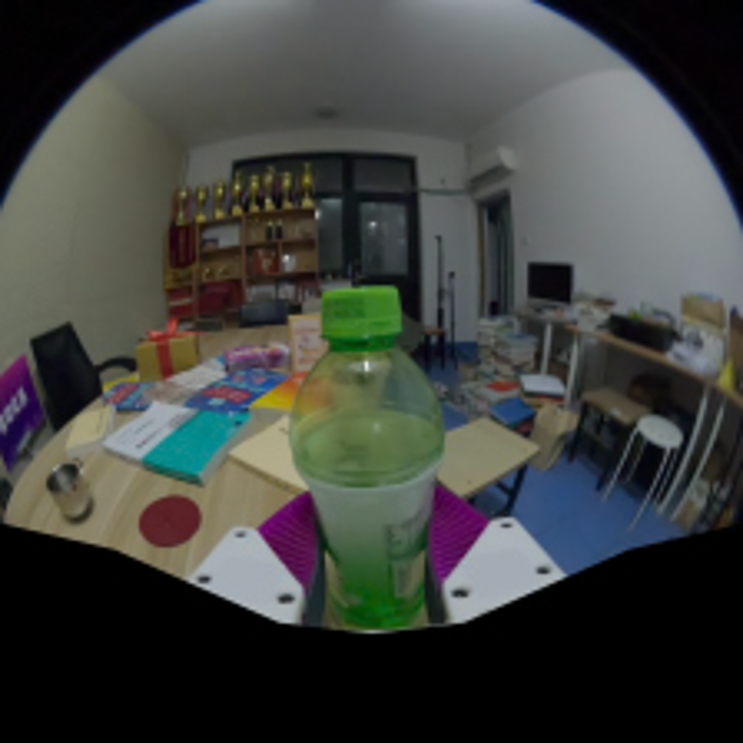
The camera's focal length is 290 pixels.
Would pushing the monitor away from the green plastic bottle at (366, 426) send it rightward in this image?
yes

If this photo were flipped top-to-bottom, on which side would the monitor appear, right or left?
right

